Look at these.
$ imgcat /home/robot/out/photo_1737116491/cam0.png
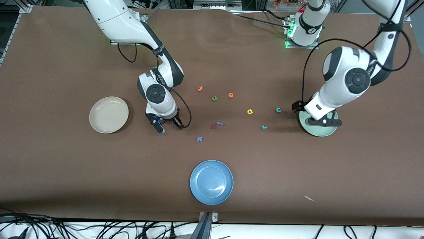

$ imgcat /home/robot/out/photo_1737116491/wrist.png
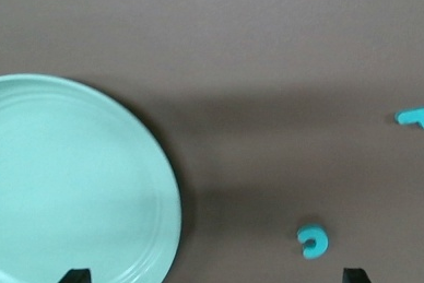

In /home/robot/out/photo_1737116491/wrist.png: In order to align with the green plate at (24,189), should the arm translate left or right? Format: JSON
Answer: {"estimate": "left"}
